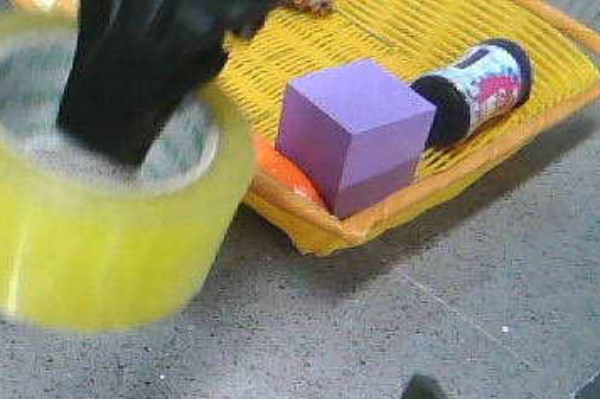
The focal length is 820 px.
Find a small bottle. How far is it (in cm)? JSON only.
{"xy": [487, 83], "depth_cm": 51.0}
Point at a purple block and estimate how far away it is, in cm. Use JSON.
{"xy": [356, 122], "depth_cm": 43.5}
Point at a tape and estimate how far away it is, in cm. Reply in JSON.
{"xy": [68, 239], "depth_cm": 24.4}
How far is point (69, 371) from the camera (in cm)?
39.9
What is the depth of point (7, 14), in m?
0.29
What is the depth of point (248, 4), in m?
0.25
